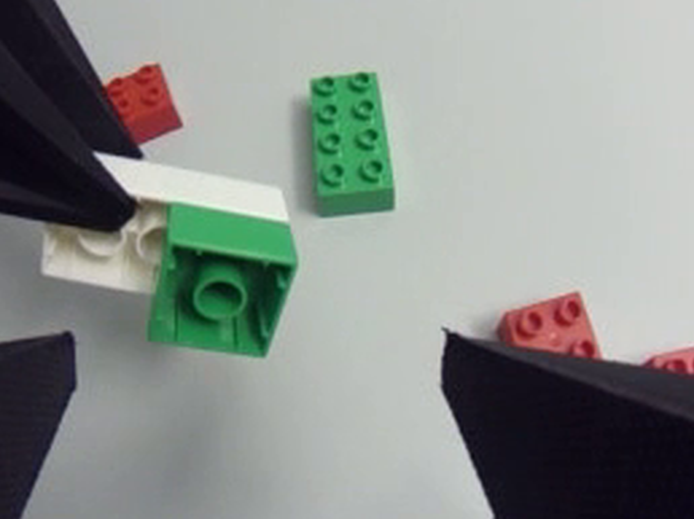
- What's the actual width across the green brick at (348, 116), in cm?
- approx. 3.0 cm
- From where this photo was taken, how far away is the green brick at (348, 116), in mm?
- approx. 265 mm
